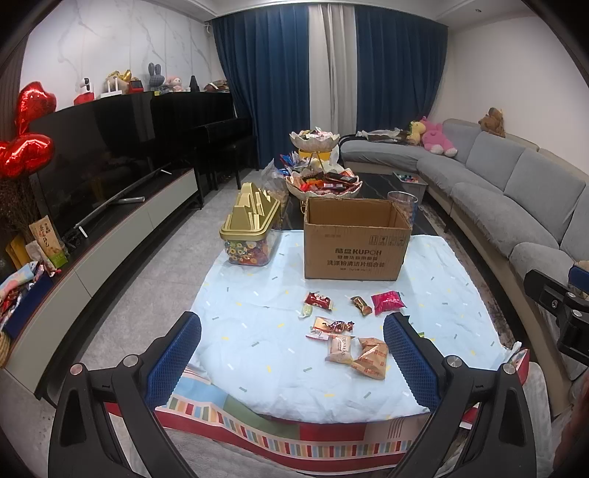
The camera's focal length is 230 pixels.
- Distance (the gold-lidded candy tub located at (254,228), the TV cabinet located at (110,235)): 96.4 cm
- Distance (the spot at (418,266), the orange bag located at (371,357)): 34.2 cm
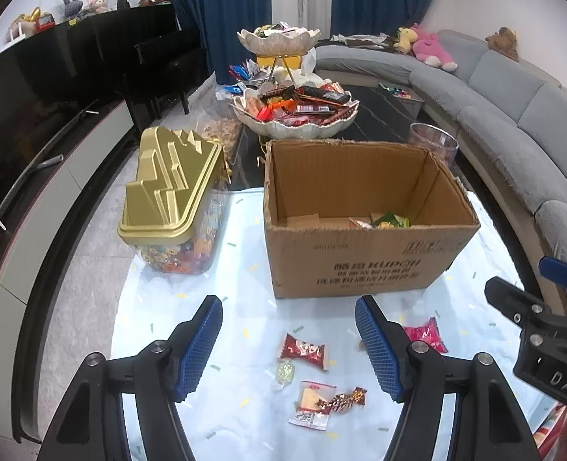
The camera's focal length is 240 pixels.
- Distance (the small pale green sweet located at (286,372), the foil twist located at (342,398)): 7.4 cm
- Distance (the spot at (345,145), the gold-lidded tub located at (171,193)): 23.0 cm
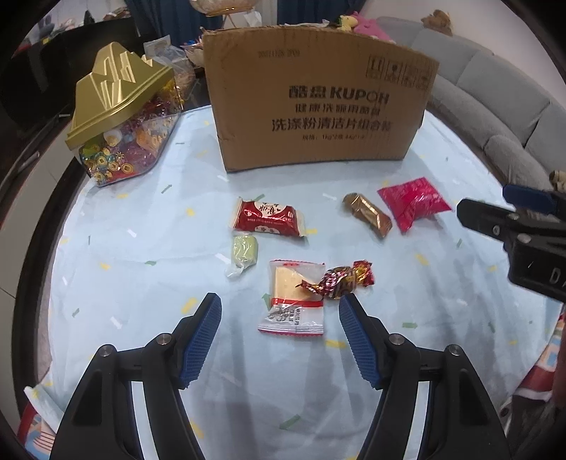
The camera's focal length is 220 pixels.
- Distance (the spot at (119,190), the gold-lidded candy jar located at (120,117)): 10.0 cm
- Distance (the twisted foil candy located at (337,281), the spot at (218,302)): 8.0 cm
